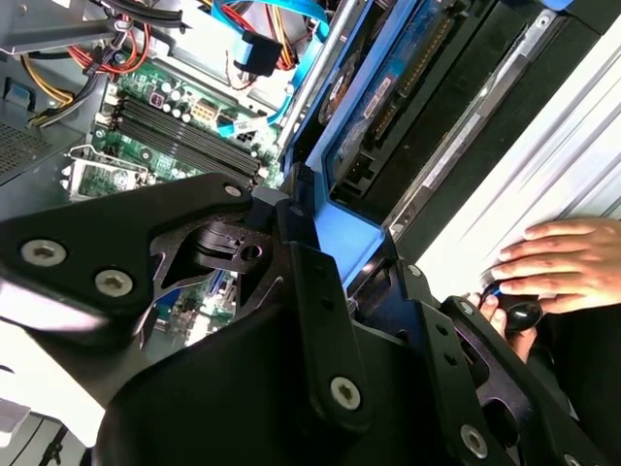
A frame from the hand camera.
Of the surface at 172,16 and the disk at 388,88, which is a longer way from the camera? The surface at 172,16.
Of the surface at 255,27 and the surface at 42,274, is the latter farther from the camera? No.
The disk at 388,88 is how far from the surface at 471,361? 0.090 metres.
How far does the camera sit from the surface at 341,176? 0.139 metres.
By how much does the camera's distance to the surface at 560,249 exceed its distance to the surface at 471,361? 0.285 metres.
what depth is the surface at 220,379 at 0.064 metres.
